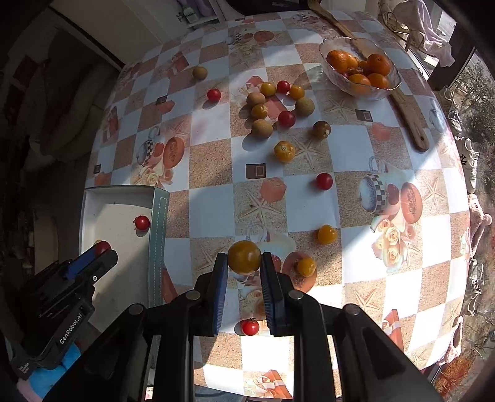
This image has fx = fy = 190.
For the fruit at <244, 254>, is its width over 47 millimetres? No.
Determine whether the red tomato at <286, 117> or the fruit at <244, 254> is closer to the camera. The fruit.
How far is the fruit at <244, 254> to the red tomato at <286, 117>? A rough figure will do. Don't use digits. One hundred eighty-one millimetres.
